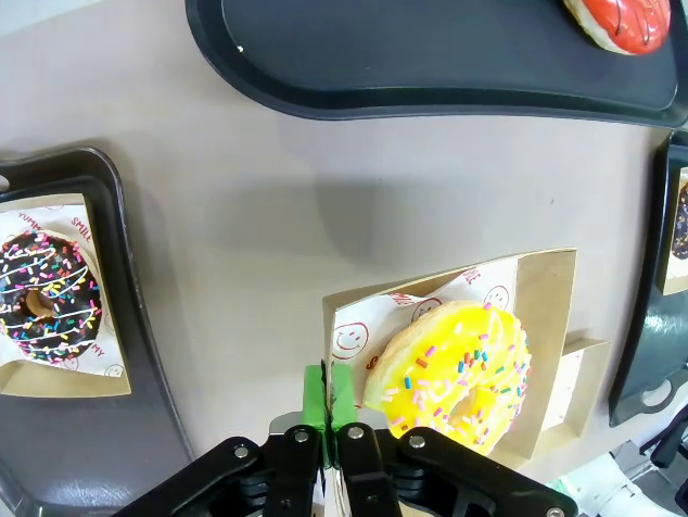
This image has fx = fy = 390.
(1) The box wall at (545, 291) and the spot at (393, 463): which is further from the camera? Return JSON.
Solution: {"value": "box wall at (545, 291)"}
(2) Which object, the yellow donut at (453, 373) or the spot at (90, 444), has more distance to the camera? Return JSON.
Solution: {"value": "spot at (90, 444)"}
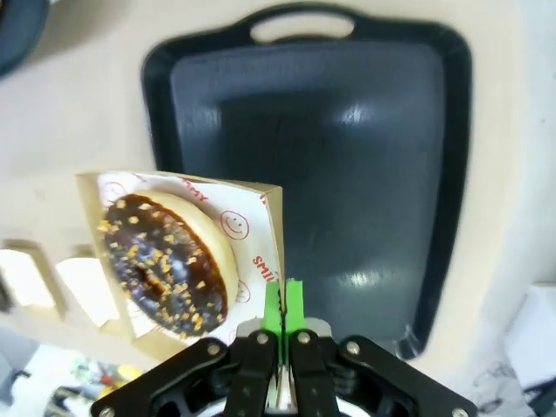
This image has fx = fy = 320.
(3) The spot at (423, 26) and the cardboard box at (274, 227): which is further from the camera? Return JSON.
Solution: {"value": "spot at (423, 26)"}
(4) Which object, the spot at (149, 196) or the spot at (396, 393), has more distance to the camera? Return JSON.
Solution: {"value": "spot at (149, 196)"}
